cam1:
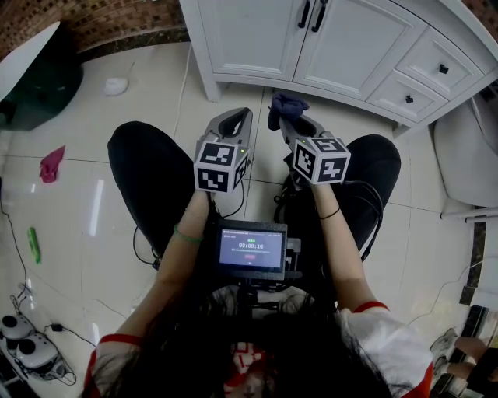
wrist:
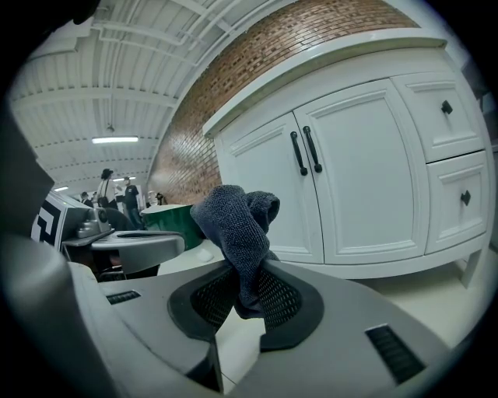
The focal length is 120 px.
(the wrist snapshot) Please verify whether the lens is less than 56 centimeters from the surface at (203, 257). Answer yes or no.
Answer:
No
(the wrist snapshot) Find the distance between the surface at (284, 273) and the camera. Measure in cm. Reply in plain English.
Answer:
6.9 centimeters or so.
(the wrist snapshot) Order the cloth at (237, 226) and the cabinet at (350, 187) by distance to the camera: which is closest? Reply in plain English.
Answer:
That would be the cloth.
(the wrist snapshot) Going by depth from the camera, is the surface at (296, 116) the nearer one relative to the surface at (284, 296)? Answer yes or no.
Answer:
No
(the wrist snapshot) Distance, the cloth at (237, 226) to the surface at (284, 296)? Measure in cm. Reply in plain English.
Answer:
Just about 5.4 centimeters.
